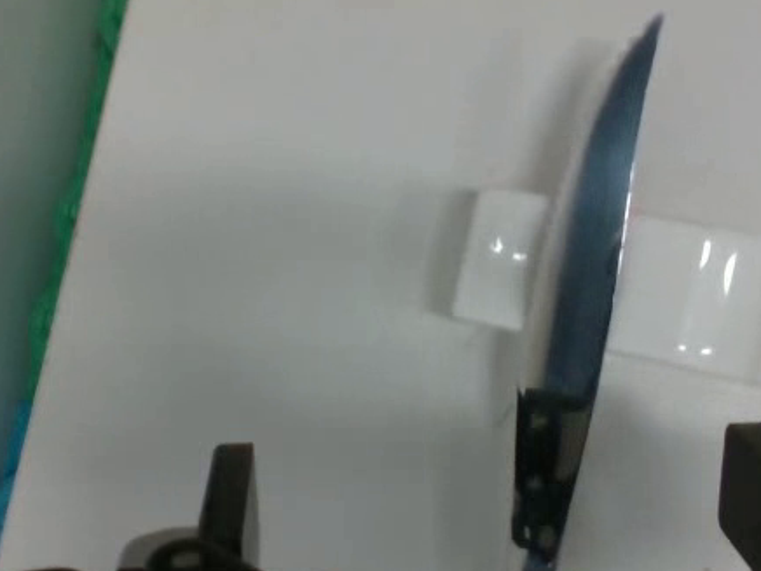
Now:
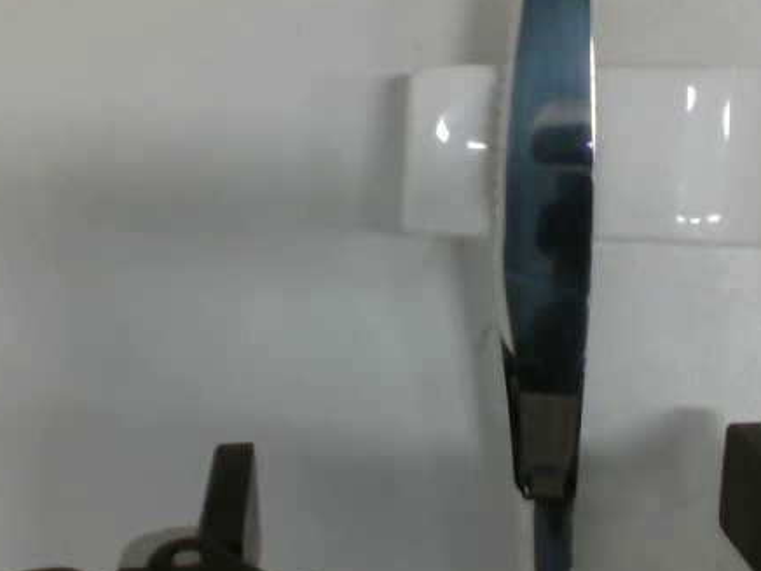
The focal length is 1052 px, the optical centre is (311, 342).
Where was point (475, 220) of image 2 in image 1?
[513, 318]
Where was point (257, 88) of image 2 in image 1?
[353, 180]
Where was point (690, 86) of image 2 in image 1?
[707, 241]
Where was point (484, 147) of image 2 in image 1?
[528, 260]
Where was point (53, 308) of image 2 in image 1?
[150, 329]
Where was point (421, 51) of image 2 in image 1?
[493, 174]
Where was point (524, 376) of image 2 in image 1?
[531, 452]
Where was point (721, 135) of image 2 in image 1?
[724, 285]
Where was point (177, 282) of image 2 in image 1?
[256, 325]
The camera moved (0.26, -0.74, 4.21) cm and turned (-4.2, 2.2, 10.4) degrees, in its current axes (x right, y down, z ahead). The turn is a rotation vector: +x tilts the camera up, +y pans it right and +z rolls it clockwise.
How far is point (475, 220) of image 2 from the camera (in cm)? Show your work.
In image 1: (513, 318)
Lens distortion: small
With the camera's turn undone = (513, 318) rotated by (4.2, -2.2, -10.4) degrees = (458, 209)
Disparity in x = 458 - 475 = -17 px
Pixels from centre = 458 - 311 = 147 px
Depth = (focal length × move right - pixels from centre × move ahead) / disparity = (1052 × 0.26 - 147 × 4.21) / (-17) = (273.52 - 618.87) / (-17) = -345.35 / (-17) = 20.3 cm
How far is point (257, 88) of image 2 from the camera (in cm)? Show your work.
In image 1: (353, 180)
Lens distortion: small
With the camera's turn undone = (353, 180) rotated by (4.2, -2.2, -10.4) degrees = (276, 99)
Disparity in x = 276 - 257 = 19 px
Pixels from centre = 276 - 311 = -35 px
Depth = (focal length × move right - pixels from centre × move ahead) / disparity = (1052 × 0.26 - (-35) × 4.21) / 19 = (273.52 - (-147.35)) / 19 = 420.87 / 19 = 22.2 cm
